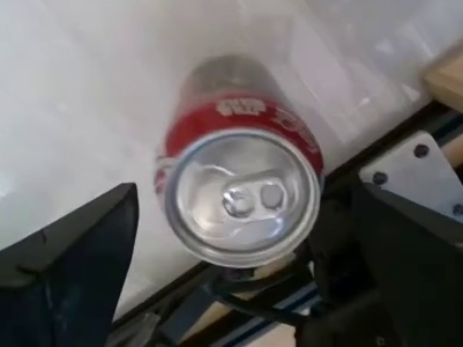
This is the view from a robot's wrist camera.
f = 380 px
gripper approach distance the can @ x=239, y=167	3.0 cm
